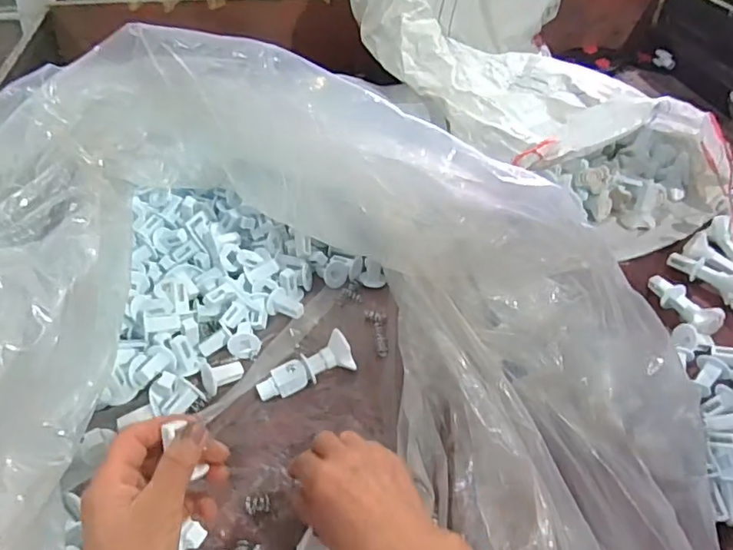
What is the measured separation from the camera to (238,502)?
44.3 cm

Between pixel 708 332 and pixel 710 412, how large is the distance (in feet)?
0.34

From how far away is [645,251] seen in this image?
0.69 metres

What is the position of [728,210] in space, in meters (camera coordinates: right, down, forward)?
(0.476, -0.085, 0.698)

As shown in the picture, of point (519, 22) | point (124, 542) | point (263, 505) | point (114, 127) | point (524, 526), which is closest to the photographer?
point (124, 542)

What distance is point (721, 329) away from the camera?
0.58m

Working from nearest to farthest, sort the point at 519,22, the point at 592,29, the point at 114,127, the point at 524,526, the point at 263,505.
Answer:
the point at 524,526 → the point at 263,505 → the point at 114,127 → the point at 519,22 → the point at 592,29

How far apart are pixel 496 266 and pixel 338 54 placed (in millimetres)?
633

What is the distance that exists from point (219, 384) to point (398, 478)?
0.712ft

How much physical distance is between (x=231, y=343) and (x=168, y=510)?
0.25 metres

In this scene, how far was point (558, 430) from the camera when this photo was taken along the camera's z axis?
1.433ft

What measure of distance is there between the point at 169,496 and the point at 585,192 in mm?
627

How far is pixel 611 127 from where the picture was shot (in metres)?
0.57

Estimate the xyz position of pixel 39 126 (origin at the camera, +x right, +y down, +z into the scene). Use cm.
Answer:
(-27.8, -12.7, 45.3)

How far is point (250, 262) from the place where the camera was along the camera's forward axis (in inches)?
24.14

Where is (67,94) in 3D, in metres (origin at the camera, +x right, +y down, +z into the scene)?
(-0.270, -0.163, 0.480)

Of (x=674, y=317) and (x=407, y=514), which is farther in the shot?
(x=674, y=317)

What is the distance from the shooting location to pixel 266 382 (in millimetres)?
515

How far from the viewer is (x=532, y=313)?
0.50m

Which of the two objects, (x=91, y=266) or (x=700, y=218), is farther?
(x=700, y=218)

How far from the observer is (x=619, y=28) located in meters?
1.04

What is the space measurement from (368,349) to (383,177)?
0.599 feet

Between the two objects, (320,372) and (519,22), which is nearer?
(320,372)
